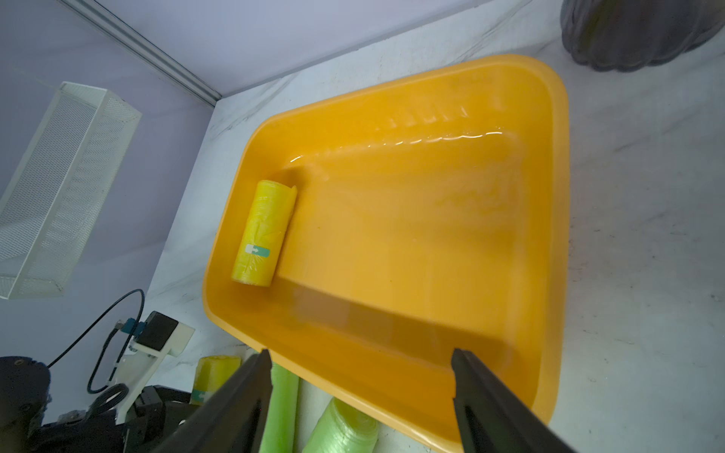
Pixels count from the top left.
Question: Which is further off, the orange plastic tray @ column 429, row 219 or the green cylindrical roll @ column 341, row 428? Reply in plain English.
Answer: The orange plastic tray is deeper.

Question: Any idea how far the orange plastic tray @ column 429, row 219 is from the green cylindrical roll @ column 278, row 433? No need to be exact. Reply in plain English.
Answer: Estimated: 24 cm.

